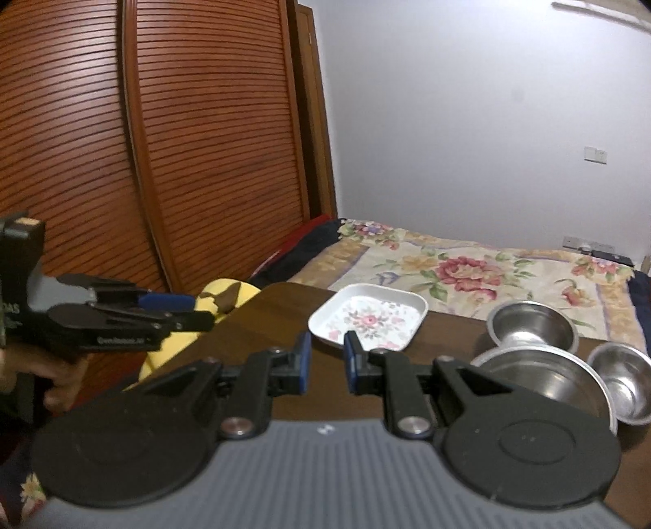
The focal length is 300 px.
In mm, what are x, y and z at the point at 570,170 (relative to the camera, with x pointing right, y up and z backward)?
(1516, 617, -1342)

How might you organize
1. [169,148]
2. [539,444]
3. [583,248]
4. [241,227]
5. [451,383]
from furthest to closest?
[583,248], [241,227], [169,148], [451,383], [539,444]

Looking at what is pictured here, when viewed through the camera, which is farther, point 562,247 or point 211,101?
point 562,247

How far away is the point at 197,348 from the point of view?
42.8 cm

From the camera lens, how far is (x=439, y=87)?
159.8 centimetres

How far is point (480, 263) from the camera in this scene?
3.606 feet

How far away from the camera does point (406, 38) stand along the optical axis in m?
1.534

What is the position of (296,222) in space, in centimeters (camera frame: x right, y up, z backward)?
(-13.5, 20.6, -130.8)

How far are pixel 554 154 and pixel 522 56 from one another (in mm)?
653

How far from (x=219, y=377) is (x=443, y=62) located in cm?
211.0

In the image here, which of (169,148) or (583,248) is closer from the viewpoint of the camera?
(169,148)

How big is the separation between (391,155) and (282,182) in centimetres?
112.6

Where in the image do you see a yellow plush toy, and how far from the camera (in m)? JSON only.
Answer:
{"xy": [228, 296], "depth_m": 0.647}

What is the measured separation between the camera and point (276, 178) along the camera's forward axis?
116.2 cm

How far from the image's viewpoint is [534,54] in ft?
3.733

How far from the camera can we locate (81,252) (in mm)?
606

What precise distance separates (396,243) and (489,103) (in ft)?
3.847

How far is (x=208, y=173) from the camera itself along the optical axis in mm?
893
